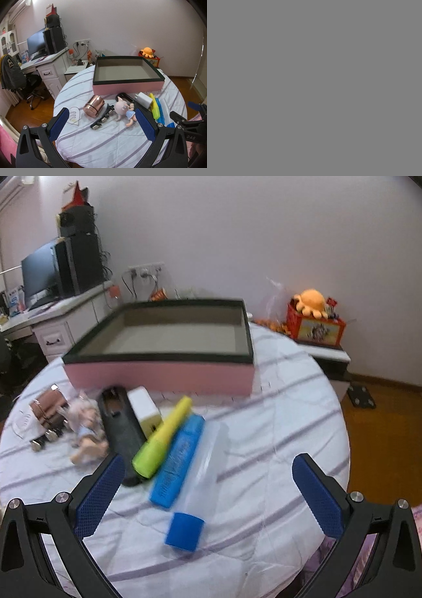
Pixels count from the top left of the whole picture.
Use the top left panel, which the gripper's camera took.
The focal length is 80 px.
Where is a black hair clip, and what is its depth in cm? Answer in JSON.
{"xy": [102, 117], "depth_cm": 20.0}
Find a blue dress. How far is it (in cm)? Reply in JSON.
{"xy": [130, 114], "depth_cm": 18.2}
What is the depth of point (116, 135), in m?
0.17
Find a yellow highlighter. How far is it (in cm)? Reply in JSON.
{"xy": [154, 108], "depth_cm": 18.7}
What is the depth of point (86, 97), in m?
0.28
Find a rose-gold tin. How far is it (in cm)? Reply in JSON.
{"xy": [93, 108], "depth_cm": 20.1}
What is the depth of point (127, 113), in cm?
19.2
